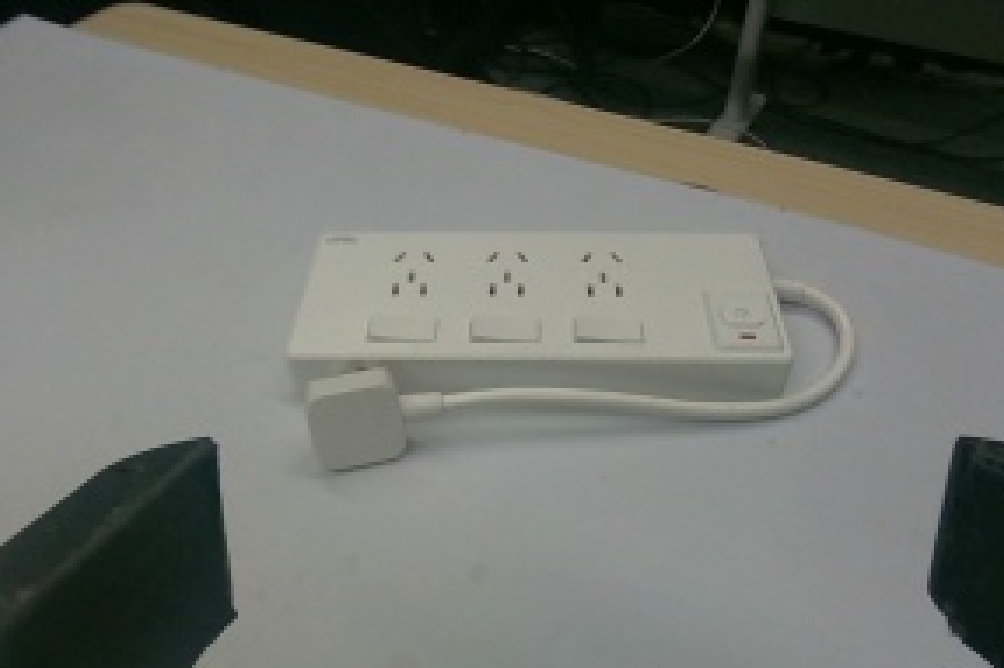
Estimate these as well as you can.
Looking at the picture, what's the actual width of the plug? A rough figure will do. Around 3 cm, I'd say.
